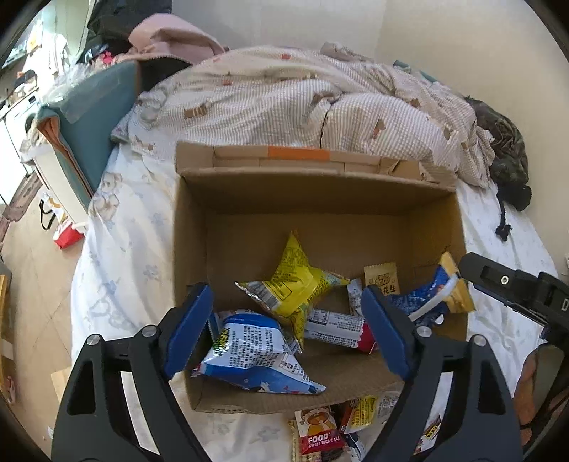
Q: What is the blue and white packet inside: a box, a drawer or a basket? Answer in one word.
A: box
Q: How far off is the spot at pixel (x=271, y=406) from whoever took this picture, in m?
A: 0.125
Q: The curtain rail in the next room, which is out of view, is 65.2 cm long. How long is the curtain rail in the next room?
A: 65.2 cm
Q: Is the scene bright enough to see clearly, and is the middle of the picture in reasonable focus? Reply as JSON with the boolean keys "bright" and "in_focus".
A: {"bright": true, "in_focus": true}
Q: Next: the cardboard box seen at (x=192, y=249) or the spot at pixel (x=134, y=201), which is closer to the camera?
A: cardboard box seen at (x=192, y=249)
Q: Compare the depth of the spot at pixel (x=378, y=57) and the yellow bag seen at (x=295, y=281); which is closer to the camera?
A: yellow bag seen at (x=295, y=281)
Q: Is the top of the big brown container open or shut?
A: open
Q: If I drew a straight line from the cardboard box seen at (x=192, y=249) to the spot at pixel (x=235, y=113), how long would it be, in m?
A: 0.372
